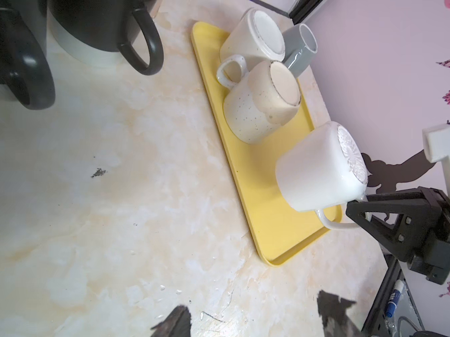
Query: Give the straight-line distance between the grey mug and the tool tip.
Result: 40.9 cm
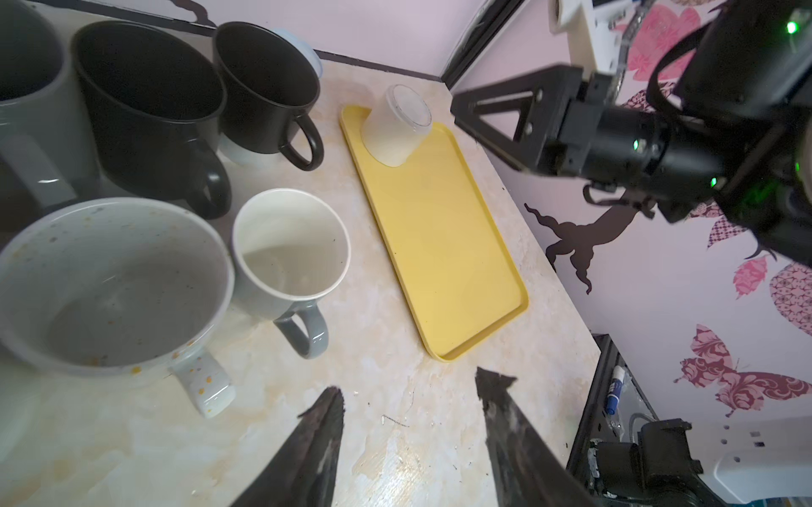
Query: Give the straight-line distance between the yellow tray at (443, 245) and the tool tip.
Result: 36.5 cm
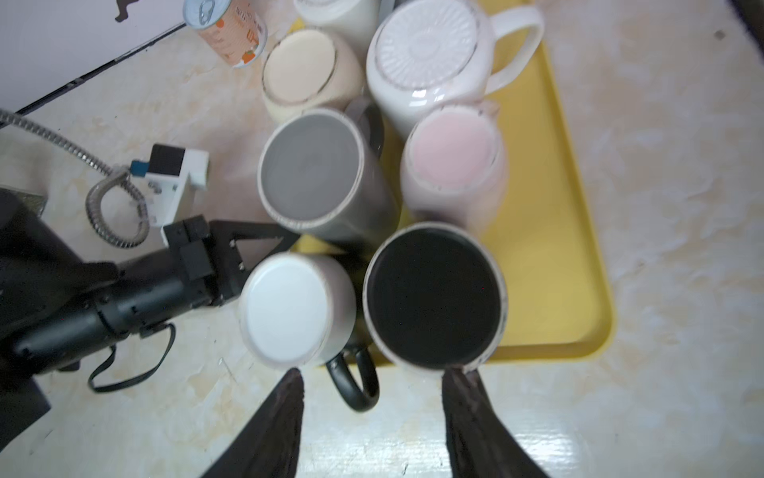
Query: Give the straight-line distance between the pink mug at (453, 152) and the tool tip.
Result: 11.9 cm
